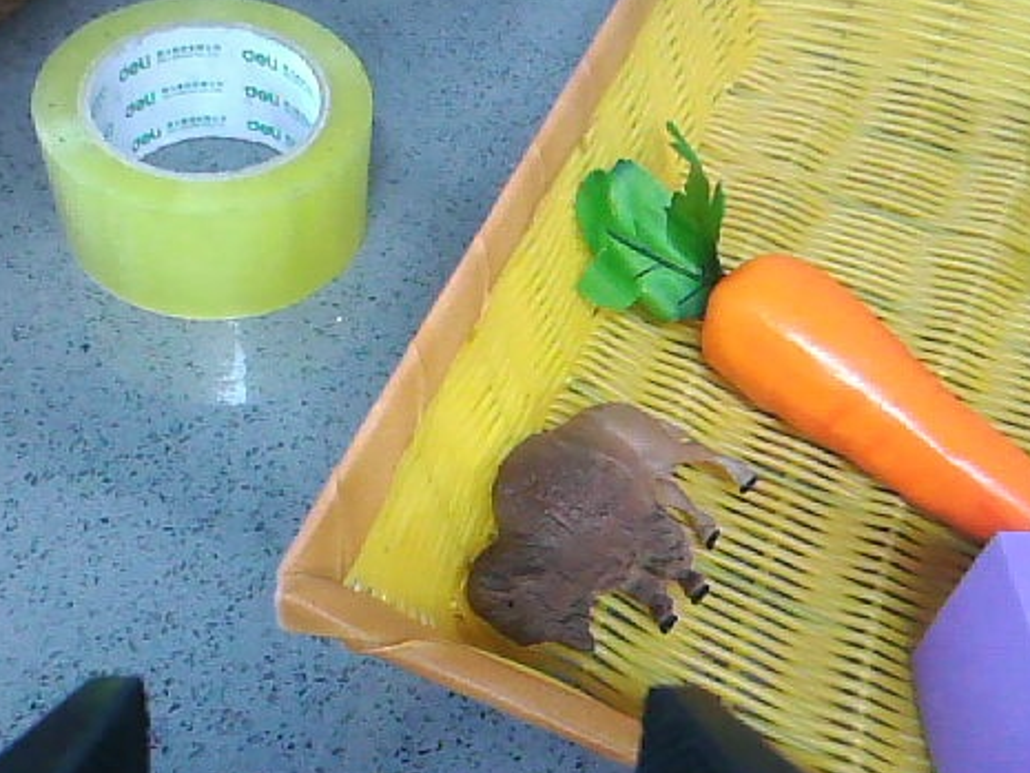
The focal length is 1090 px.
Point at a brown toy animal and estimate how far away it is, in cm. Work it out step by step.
Pixel: (590, 523)
Edges: (495, 489), (708, 582)
Size in pixels = √((708 − 495)² + (582 − 489)²) = 232 px
Physical size ≈ 5.9 cm
Distance from the camera = focal length × physical size / size in pixels = 1090 × 5.9 / 232 = 27.7 cm
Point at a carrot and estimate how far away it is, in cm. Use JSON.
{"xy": [867, 406], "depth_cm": 31.4}
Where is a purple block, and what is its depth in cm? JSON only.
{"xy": [1024, 696], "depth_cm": 23.5}
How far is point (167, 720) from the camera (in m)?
0.291
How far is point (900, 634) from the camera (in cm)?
29.9
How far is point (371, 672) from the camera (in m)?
0.302
